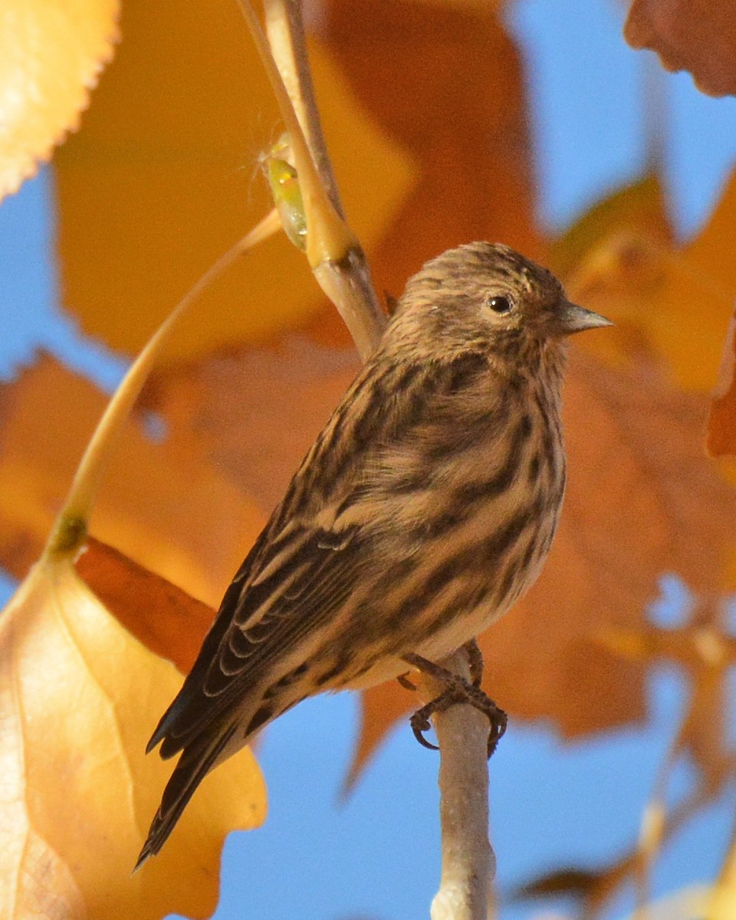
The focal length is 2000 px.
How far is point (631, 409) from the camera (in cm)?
33.1
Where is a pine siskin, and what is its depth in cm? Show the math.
Pixel: (395, 510)
Endpoints: (138, 864), (556, 284)
Apparent span = sqrt((556 - 138)**2 + (864 - 284)**2) = 715 px
Real span ~ 11.3 cm
Depth = focal length * real span / apparent span = 2000 * 11.3 / 715 = 31.6 cm
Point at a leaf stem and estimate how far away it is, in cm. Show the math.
Pixel: (124, 403)
Endpoints: (44, 555), (273, 210)
Apparent span = sqrt((273 - 44)**2 + (555 - 210)**2) = 414 px
Real span ~ 6.0 cm
Depth = focal length * real span / apparent span = 2000 * 6.0 / 414 = 29.0 cm
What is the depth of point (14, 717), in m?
0.287
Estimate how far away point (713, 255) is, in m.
0.327
